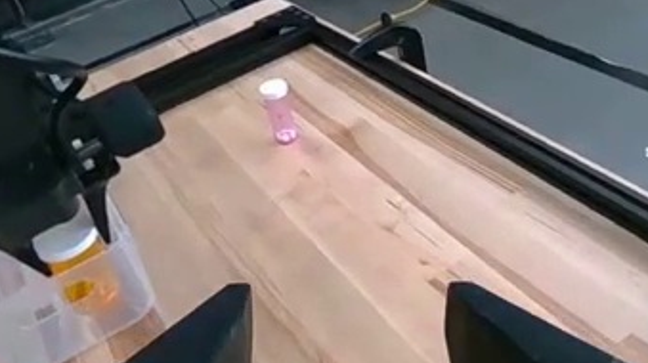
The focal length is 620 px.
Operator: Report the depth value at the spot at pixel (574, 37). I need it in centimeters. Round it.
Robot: 243 cm
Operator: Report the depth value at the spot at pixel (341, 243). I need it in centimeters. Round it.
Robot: 51 cm
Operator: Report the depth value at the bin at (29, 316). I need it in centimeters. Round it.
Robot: 43 cm
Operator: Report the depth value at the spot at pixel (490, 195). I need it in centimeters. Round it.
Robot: 52 cm
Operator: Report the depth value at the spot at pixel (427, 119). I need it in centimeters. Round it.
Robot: 62 cm
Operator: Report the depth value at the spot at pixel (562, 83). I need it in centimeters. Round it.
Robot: 220 cm
